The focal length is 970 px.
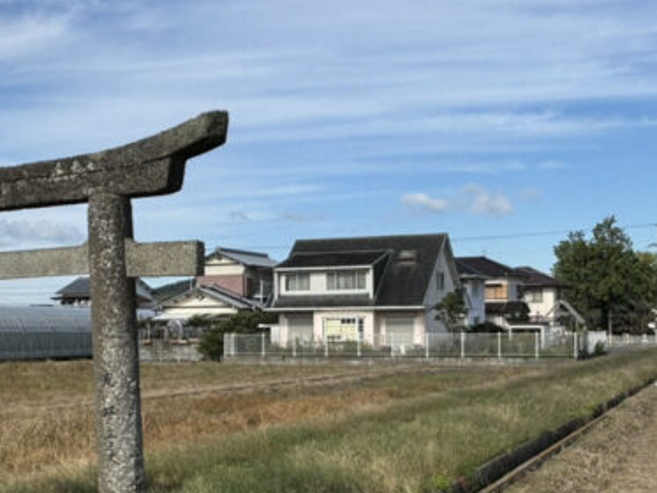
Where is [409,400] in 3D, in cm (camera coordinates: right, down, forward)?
(160, 306, 1907)

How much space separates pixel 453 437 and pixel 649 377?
61.9ft

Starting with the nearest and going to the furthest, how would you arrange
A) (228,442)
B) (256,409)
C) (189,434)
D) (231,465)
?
(231,465) → (228,442) → (189,434) → (256,409)

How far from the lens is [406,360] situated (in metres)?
41.2

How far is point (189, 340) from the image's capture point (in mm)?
51675

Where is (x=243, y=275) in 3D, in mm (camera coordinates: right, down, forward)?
(-5873, 2072, 67689)

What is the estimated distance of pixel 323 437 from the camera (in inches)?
454

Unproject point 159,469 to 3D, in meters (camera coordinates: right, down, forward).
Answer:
(-1.57, 2.07, 8.94)

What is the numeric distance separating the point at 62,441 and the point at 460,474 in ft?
19.2

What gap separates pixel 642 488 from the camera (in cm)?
1017

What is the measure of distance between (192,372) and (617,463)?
2463 centimetres

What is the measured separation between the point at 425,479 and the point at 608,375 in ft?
59.8

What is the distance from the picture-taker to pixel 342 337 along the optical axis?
46283 mm

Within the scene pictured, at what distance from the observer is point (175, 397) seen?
22673mm

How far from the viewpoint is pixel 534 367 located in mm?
35034

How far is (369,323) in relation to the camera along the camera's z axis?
46125mm

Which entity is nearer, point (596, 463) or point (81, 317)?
point (596, 463)

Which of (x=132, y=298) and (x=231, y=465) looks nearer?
(x=132, y=298)

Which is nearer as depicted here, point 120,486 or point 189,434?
point 120,486

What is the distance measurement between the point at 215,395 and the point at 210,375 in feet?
31.9

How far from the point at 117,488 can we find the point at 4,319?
40717mm

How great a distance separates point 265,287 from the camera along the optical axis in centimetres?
7093

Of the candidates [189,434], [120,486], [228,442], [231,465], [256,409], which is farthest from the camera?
[256,409]
